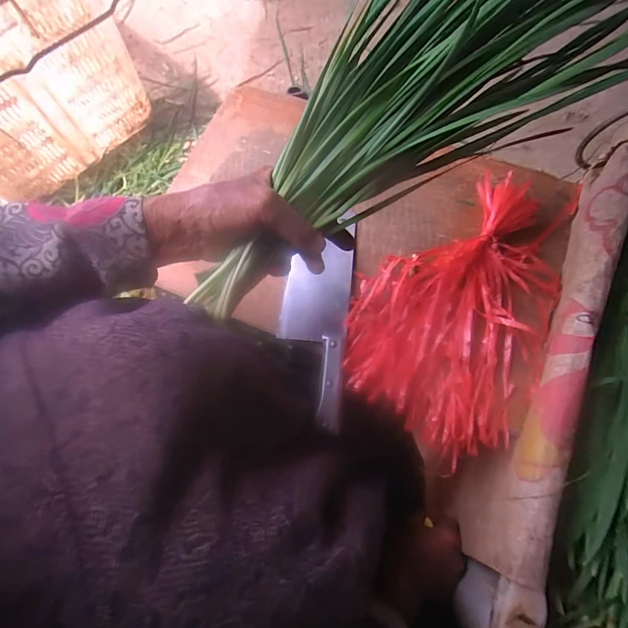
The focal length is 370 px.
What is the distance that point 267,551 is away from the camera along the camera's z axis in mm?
198

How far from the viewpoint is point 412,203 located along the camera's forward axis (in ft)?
1.616

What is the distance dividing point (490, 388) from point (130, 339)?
14.15 inches

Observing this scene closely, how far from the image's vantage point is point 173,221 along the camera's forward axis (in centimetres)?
28.1

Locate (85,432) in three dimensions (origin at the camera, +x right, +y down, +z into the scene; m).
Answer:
(-0.118, 0.061, 0.192)

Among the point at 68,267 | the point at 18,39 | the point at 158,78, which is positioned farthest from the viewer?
the point at 158,78

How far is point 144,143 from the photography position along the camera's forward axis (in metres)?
0.932

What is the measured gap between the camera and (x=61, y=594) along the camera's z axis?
0.523 ft

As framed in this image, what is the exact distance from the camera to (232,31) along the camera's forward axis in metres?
1.082

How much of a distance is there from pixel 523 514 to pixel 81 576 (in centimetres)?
30.7

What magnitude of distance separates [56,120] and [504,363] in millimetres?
948

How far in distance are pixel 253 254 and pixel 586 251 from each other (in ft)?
1.116

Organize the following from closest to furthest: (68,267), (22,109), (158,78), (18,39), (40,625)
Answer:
(40,625) < (68,267) < (18,39) < (22,109) < (158,78)

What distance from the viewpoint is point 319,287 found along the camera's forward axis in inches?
18.03

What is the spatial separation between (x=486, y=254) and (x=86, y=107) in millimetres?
875

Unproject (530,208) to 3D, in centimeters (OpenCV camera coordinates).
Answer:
(27.3, -13.3, 46.9)

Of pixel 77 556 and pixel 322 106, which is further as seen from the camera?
pixel 322 106

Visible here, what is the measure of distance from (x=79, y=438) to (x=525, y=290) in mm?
451

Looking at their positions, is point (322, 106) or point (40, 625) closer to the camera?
point (40, 625)

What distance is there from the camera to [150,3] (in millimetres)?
1156

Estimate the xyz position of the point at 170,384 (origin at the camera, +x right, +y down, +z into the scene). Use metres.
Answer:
(-0.082, 0.040, 0.212)

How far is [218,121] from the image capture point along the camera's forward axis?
0.559 m
